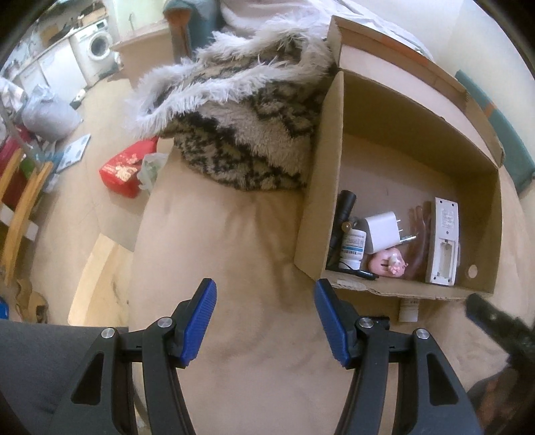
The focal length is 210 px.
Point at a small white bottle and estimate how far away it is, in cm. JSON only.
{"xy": [353, 248], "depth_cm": 20.2}
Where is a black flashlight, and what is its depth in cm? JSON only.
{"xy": [343, 214], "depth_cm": 21.1}
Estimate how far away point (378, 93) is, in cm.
14.5
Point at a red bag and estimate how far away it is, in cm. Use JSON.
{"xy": [125, 169], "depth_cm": 67.8}
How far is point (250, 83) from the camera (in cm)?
18.4
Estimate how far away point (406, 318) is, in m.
0.186
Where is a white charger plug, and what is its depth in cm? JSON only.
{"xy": [383, 233], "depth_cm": 20.3}
